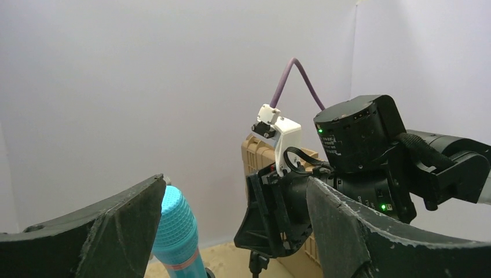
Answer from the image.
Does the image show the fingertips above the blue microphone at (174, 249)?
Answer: yes
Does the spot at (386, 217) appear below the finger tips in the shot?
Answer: yes
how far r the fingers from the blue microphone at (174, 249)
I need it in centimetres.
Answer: 10
